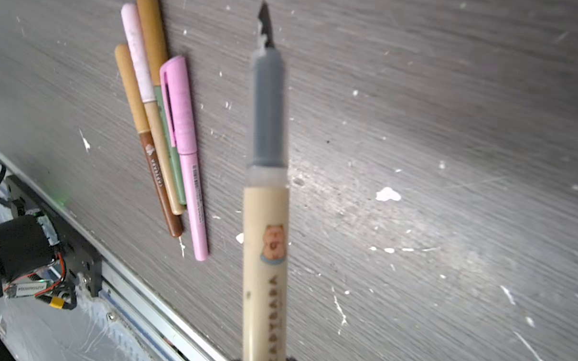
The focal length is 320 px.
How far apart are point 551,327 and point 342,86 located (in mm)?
135

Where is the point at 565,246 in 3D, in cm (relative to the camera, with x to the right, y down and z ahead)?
(10.9, 2.4, 13.3)

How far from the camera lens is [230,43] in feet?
0.617

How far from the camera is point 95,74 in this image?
0.863 feet

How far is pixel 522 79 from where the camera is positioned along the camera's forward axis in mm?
127

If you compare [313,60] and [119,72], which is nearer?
[313,60]

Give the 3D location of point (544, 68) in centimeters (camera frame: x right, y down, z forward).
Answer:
(9.1, -3.7, 12.3)

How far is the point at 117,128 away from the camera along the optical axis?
0.882 ft

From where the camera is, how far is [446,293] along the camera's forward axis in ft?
0.532

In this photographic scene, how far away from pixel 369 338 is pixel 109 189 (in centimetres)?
26.2

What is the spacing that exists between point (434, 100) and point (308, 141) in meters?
0.064

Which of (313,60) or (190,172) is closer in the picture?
(313,60)

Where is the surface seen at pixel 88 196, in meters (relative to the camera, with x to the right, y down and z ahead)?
(-0.213, 0.016, 0.327)

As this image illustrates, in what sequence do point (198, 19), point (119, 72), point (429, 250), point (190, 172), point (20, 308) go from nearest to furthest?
1. point (429, 250)
2. point (198, 19)
3. point (190, 172)
4. point (119, 72)
5. point (20, 308)

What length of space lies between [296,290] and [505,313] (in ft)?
0.367

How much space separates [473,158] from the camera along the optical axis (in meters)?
0.142

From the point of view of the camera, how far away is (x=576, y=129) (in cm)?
12.3

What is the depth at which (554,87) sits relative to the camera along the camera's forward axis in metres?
0.123

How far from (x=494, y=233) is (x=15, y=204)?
1.693 feet

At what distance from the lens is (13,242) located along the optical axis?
13.19 inches

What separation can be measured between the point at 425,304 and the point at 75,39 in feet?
1.047

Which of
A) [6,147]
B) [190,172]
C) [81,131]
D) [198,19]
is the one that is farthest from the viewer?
[6,147]
